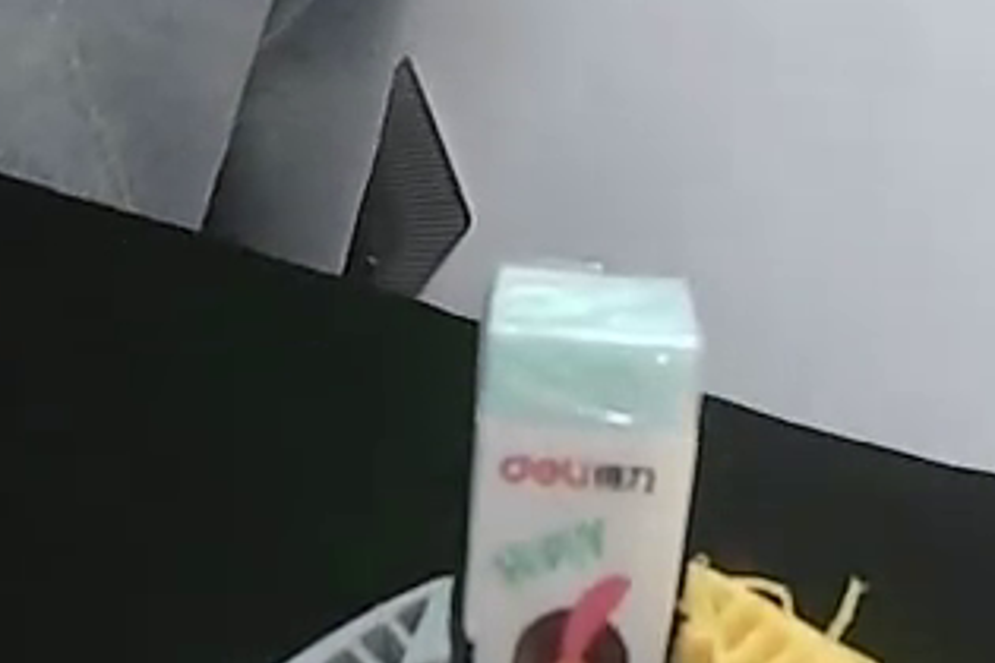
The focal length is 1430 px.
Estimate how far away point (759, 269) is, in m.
0.908
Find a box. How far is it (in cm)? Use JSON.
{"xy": [576, 591], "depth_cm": 11.7}
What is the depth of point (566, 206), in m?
1.041
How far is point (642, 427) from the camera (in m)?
0.114
